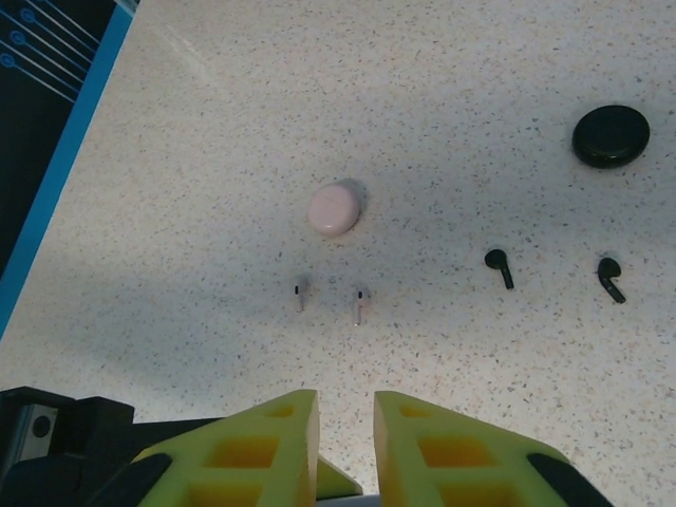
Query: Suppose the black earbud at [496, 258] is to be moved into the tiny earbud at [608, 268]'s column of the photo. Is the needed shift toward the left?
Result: No.
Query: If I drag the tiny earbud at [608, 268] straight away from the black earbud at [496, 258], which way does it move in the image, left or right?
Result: Right.
